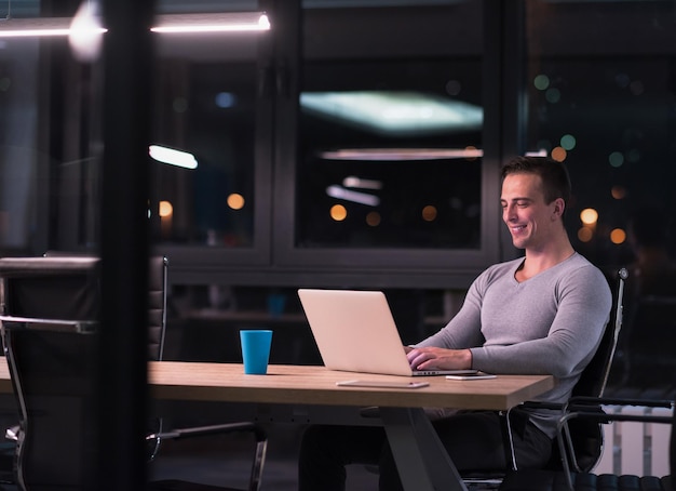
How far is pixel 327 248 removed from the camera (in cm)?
508

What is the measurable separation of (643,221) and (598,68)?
83 centimetres

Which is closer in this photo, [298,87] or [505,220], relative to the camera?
[505,220]

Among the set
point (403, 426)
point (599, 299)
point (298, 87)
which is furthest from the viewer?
point (298, 87)

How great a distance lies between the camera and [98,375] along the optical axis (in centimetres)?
68

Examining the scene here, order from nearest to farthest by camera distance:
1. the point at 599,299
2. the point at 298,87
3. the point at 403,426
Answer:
the point at 403,426 < the point at 599,299 < the point at 298,87

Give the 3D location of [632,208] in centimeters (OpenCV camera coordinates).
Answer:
(154, -20, 543)

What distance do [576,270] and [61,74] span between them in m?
3.33

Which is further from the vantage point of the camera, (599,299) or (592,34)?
(592,34)

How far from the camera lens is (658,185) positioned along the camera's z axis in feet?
17.6

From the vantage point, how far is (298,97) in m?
5.10

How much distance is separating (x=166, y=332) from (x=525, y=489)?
3444 mm

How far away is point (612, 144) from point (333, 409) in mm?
3496

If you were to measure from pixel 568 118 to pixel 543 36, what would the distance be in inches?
17.4

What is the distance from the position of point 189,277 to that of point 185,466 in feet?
3.23

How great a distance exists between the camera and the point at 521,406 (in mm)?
2893

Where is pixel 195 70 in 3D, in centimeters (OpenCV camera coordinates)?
(-81, -100, 592)

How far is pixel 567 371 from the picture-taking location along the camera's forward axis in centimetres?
274

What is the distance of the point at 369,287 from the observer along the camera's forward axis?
5070 millimetres

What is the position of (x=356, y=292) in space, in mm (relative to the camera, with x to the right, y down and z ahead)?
(46, 115, 2531)

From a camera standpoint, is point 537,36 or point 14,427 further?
point 537,36

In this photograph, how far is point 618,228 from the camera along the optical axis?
17.9ft

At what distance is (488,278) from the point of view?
333 centimetres
